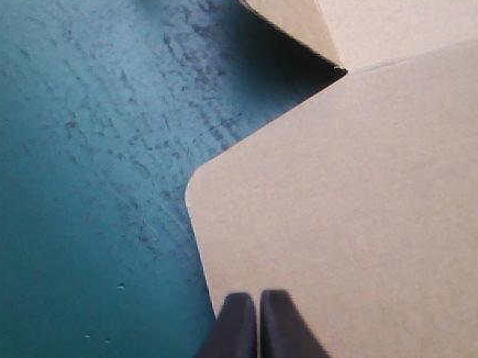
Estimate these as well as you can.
Question: Robot, how far forward along the gripper's axis is the bare teal-green cover near x=37, y=227 from your fingertips?
Answer: 164 mm

Question: how far sideways is the bare teal-green cover near x=37, y=227 from the tool tip
Answer: Left 114 mm

